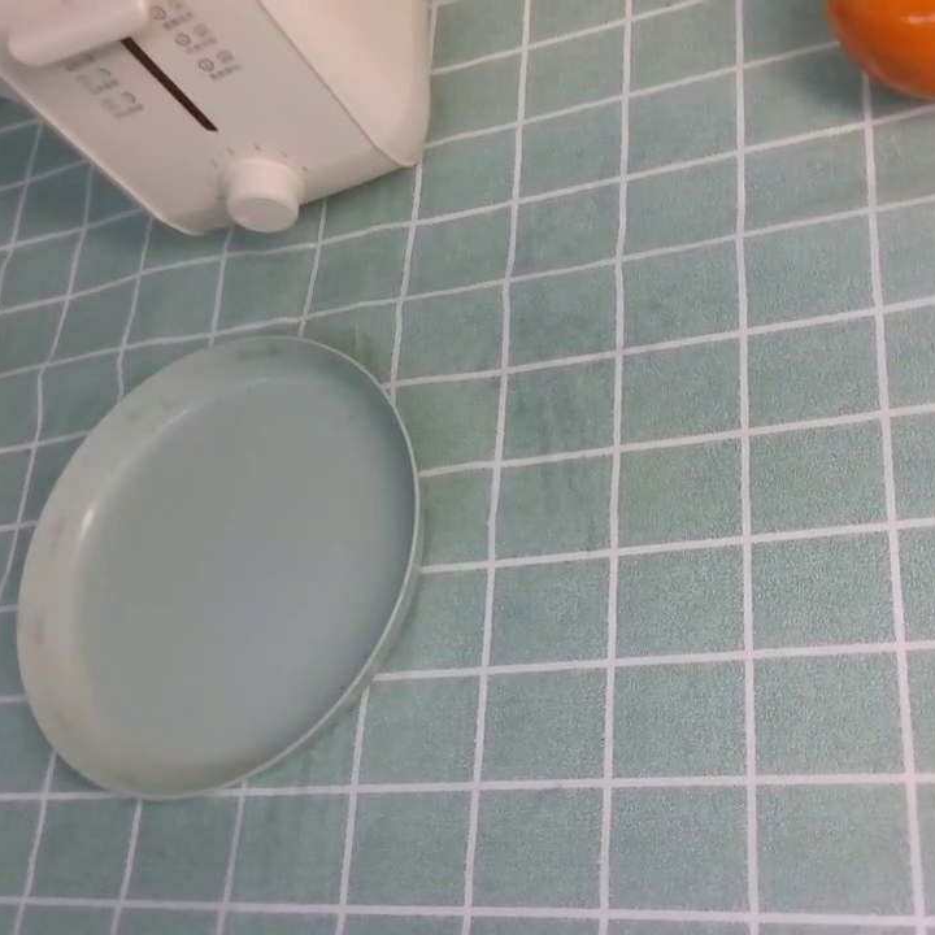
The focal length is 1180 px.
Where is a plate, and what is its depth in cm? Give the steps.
Position in the image: (225, 540)
Edge pixels: (89, 778), (351, 359)
Span in pixels = sqrt((351 - 89)^2 + (778 - 359)^2) = 494 px
True span: about 19.2 cm
Depth = focal length * true span / span in pixels = 1180 * 19.2 / 494 = 45.9 cm
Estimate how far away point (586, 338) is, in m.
0.455
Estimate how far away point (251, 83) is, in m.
0.439
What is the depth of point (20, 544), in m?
0.535
